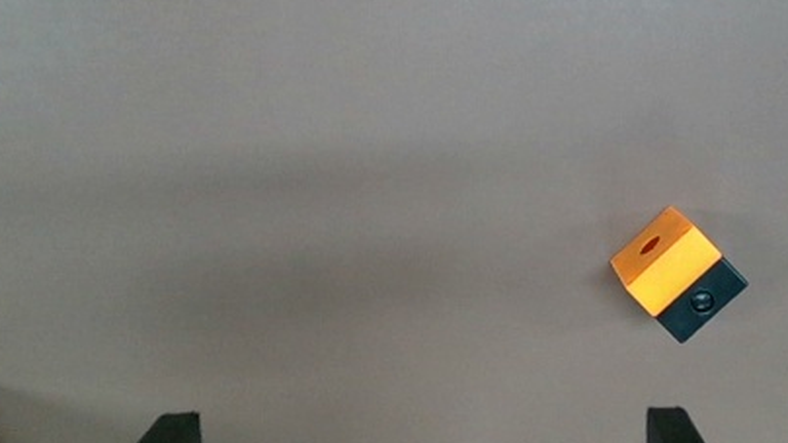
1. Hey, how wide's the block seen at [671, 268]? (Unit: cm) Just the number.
8.6
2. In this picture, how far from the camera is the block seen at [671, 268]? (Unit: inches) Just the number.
22.5
